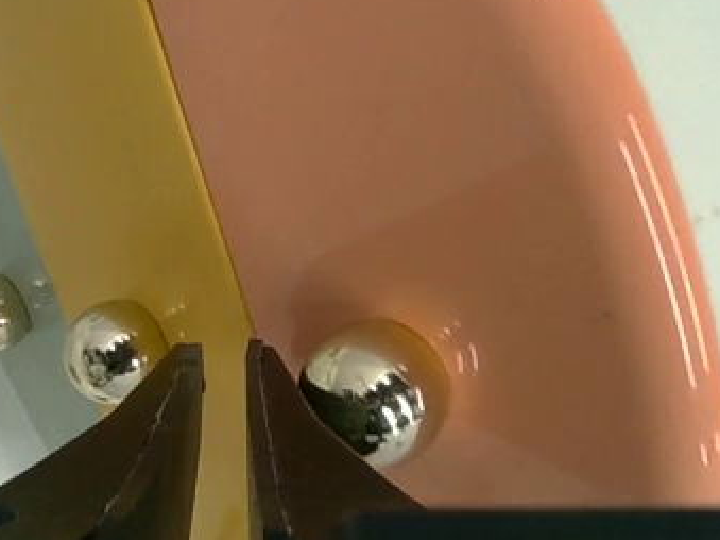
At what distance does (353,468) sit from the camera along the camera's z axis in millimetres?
89

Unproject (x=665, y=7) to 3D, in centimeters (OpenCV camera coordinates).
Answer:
(3.7, -3.2, 10.6)

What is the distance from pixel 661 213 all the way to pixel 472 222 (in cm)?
2.3

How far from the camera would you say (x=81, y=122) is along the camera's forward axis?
0.541 ft

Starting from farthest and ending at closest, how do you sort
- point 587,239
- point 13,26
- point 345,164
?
1. point 13,26
2. point 345,164
3. point 587,239

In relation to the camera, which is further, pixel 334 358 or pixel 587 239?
pixel 334 358

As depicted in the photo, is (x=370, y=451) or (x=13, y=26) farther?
(x=13, y=26)

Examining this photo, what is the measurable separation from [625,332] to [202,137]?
7.6 centimetres

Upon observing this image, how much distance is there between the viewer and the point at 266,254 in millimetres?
139

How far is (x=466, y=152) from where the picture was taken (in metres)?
0.107

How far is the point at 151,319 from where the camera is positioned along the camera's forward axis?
17.2cm

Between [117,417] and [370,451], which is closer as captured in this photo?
[117,417]

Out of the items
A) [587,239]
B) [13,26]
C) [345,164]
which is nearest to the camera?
[587,239]

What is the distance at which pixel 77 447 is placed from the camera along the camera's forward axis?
0.091 meters

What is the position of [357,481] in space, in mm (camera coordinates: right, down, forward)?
(0, 21, 85)

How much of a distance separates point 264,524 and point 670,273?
0.182 ft

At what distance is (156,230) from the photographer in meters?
0.161

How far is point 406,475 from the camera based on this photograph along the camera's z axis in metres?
0.136

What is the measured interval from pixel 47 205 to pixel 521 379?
124 millimetres

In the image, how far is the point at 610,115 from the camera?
97mm

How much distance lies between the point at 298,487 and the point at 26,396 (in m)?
0.230

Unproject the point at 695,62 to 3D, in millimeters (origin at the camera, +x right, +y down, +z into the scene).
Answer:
(41, -26, 108)

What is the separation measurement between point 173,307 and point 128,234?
18 mm
